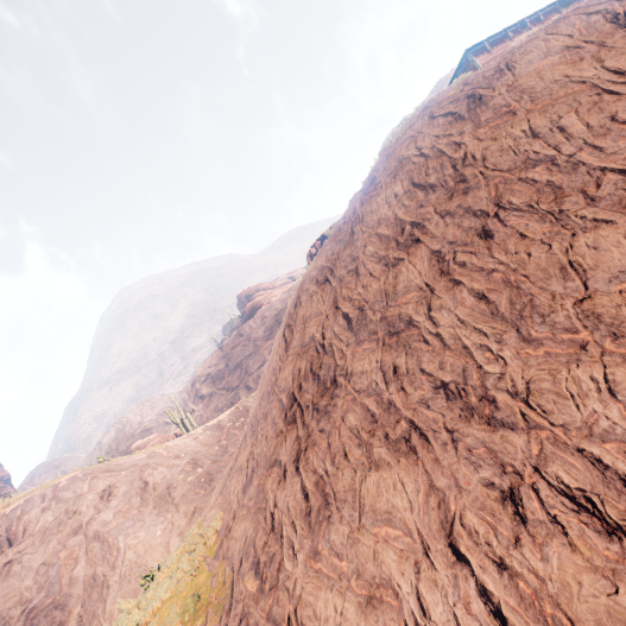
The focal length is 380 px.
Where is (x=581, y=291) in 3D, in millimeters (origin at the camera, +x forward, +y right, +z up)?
(4704, 3359, 256)

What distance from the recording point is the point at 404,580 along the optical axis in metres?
4.42

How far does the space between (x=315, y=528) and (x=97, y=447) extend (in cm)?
7209

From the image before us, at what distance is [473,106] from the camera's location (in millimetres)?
7509

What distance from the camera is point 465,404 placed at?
16.7 ft

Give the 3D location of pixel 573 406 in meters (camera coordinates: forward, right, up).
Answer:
(4.14, 2.92, -1.06)

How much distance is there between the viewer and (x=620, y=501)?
134 inches

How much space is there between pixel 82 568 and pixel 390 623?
21236 mm

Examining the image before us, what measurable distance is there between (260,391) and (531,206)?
9.58 meters

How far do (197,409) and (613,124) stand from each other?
189 feet

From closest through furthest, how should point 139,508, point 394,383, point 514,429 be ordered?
point 514,429 < point 394,383 < point 139,508

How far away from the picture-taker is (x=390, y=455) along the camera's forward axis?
557 centimetres

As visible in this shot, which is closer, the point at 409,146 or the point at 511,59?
the point at 511,59

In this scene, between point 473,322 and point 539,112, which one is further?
point 539,112

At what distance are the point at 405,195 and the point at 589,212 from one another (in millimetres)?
3855

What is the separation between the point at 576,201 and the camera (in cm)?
529

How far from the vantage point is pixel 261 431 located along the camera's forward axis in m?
9.58

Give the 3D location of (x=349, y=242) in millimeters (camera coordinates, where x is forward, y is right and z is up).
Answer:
(9746, 944, 1750)

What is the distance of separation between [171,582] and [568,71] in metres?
12.7

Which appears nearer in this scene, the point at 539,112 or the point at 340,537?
the point at 340,537

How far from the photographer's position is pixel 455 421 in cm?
507

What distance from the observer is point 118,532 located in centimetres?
2049

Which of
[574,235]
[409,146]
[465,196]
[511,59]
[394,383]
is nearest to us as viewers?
[574,235]
